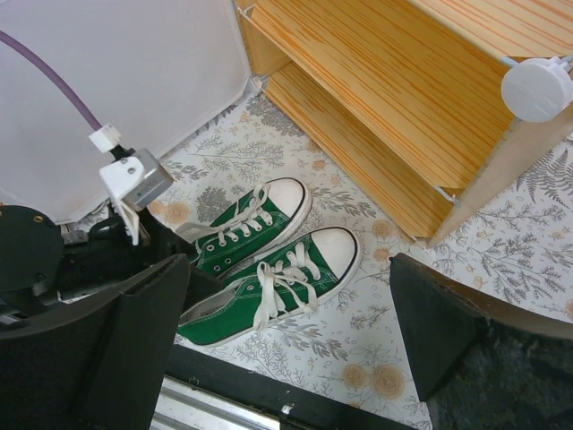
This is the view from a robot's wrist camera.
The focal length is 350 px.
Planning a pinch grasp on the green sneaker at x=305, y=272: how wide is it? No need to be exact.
Approximately 8 centimeters.
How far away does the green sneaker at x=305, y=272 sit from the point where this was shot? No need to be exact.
45 centimeters.
